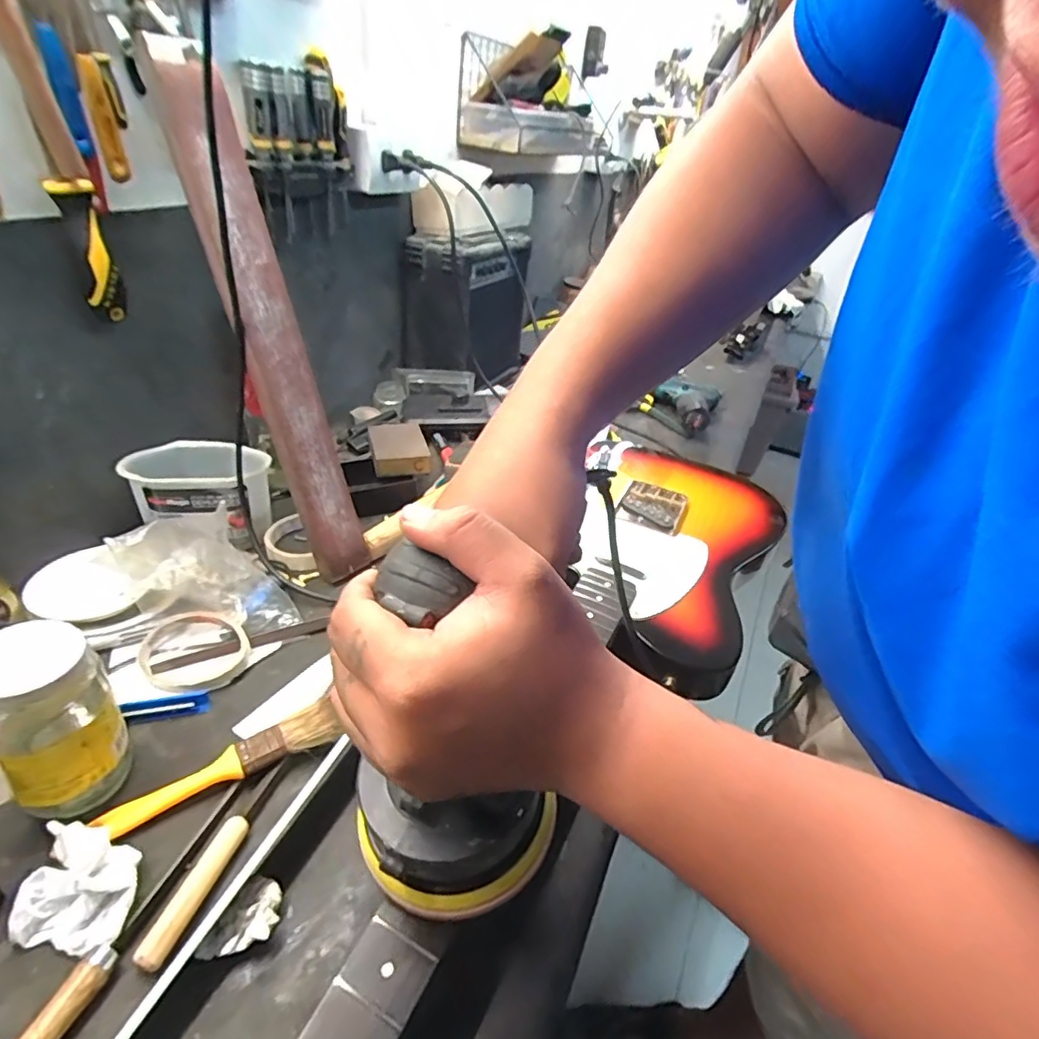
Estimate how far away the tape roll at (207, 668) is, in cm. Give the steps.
Edge pixels: (137, 652), (252, 652)
Actual span ≈ 10.4 cm
Span in pixels = 252 − 137 = 115 px
Focal length ≈ 570 px
Depth = focal length × actual span ÷ span in pixels = 570 × 10.4 ÷ 115 = 51.5 cm
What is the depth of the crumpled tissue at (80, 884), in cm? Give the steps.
Edge pixels: (105, 828), (54, 949)
Actual span ≈ 8.2 cm
Span in pixels = √((105 − 54)² + (949 − 828)²) = 131 px
Depth = focal length × actual span ÷ span in pixels = 570 × 8.2 ÷ 131 = 35.7 cm
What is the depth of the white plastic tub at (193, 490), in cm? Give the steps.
Edge pixels: (114, 470), (269, 477)
Actual span ≈ 17.2 cm
Span in pixels = √((269 − 114)² + (477 − 470)²) = 155 px
Depth = focal length × actual span ÷ span in pixels = 570 × 17.2 ÷ 155 = 63.3 cm
